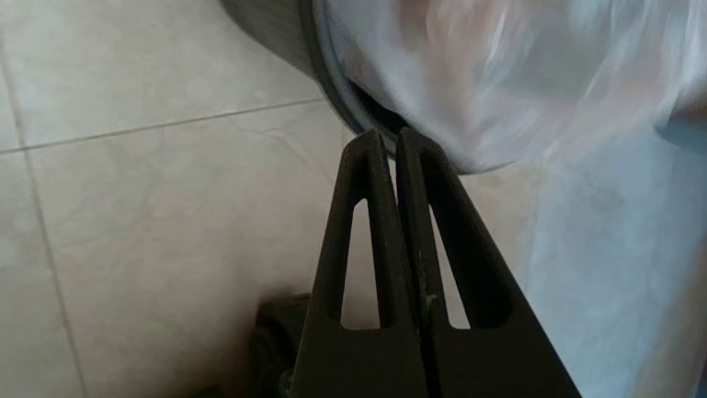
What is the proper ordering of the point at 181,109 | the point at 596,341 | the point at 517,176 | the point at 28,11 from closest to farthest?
the point at 28,11 → the point at 181,109 → the point at 517,176 → the point at 596,341

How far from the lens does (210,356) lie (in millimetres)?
668

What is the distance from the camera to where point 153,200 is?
57.1 centimetres

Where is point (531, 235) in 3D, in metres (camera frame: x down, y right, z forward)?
(0.052, 0.254, 0.868)

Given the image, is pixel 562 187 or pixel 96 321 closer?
pixel 96 321

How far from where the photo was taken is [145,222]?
57.5 cm

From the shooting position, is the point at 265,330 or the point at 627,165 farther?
the point at 627,165

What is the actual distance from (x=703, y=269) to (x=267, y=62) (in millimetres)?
971

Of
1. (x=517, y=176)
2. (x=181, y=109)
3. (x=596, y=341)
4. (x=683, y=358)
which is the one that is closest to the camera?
(x=181, y=109)

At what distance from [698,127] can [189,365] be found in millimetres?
734

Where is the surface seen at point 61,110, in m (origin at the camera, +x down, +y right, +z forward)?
(-0.076, -0.251, 0.502)

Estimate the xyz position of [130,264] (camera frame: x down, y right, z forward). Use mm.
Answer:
(64, -220, 584)

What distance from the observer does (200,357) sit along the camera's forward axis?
0.664 m

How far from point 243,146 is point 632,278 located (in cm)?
75.6

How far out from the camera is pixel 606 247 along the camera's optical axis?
0.964m

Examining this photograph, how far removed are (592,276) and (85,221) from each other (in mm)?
768

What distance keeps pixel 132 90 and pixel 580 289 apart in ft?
2.477

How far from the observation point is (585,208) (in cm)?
90.4

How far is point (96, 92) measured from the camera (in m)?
0.510

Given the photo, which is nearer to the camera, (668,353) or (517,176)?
(517,176)

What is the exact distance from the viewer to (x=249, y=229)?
2.080 ft

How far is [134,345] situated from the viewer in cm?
62.0

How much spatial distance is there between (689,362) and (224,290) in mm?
1043
